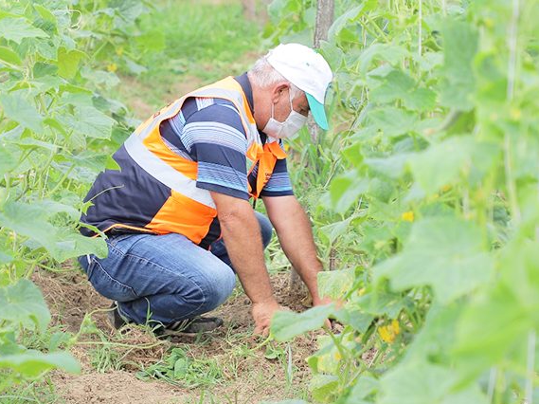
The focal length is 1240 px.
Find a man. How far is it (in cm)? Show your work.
Pixel: (207, 197)
Opposite edges: (119, 325), (304, 46)
Size in pixels = √((304 - 119)² + (325 - 46)²) = 335 px
Real size ≈ 88.7 cm
Distance = focal length × real size / size in pixels = 1240 × 88.7 / 335 = 328.3 cm
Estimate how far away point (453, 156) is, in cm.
196.3
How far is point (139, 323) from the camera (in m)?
3.36
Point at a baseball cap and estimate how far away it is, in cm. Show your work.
Pixel: (304, 75)
Opposite edges: (284, 44), (328, 128)
Size in pixels = √((328 - 284)² + (128 - 44)²) = 95 px
Real size ≈ 24.7 cm
Distance = focal length × real size / size in pixels = 1240 × 24.7 / 95 = 322.4 cm
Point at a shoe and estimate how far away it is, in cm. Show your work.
Pixel: (188, 326)
Opposite edges: (152, 331), (224, 321)
Size in pixels = √((224 - 152)² + (331 - 321)²) = 73 px
Real size ≈ 19.6 cm
Distance = focal length × real size / size in pixels = 1240 × 19.6 / 73 = 332.9 cm
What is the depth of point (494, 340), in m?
1.85
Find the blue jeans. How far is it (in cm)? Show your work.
Pixel: (165, 275)
Opposite edges: (89, 281), (267, 245)
Size in pixels = √((267 - 89)² + (281 - 245)²) = 182 px
Real size ≈ 48.3 cm
Distance = focal length × real size / size in pixels = 1240 × 48.3 / 182 = 329.1 cm
